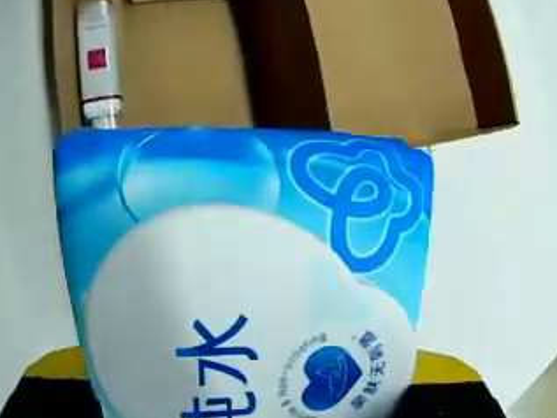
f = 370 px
estimated 3D distance, point 470,9 to point 144,239 (centimeters) = 31.5
point 341,322 camera range (centimeters) = 8.2
nearest to cam (point 78,206|point 470,9) = point 78,206
Distance (point 341,322, point 383,218) (centimeters) = 2.6
camera depth of point 383,218 (centimeters) = 8.6
